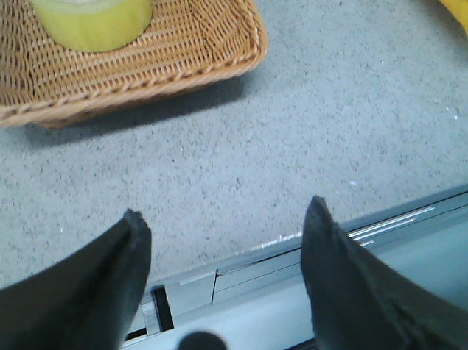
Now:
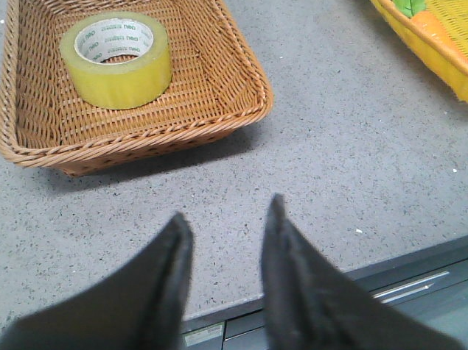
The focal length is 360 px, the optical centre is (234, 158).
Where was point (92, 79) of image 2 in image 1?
[62, 18]
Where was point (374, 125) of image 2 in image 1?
[376, 67]
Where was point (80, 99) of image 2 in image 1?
[51, 40]
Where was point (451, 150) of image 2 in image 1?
[454, 95]
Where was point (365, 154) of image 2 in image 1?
[364, 100]
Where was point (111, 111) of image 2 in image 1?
[87, 54]
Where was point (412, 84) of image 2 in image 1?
[418, 18]
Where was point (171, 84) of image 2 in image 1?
[152, 21]
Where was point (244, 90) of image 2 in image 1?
[235, 30]
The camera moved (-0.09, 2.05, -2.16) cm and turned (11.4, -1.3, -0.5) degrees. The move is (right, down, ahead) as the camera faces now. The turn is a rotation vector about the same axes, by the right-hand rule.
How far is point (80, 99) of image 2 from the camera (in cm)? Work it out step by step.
Same point in image 1: (51, 40)
Lens distortion: small
With the camera's turn undone = (51, 40) rotated by (-11.4, 1.3, 0.5) degrees = (69, 115)
Parallax in y = 115 - 99 = 16 px
Pixels from centre = 115 - 158 = -43 px
Depth = (focal length × move down - pixels from centre × move ahead) / parallax = (360 × 2.05 - (-43) × (-2.16)) / 16 = (738 - 92.88) / 16 = 645.12 / 16 = 40.3 cm
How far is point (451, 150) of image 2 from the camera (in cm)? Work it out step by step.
Same point in image 1: (454, 95)
Lens distortion: small
With the camera's turn undone = (454, 95) rotated by (-11.4, 1.3, 0.5) degrees = (462, 169)
Parallax in y = 169 - 150 = 19 px
Pixels from centre = 169 - 158 = 11 px
Depth = (focal length × move down - pixels from centre × move ahead) / parallax = (360 × 2.05 - 11 × (-2.16)) / 19 = (738 - (-23.76)) / 19 = 761.76 / 19 = 40.1 cm
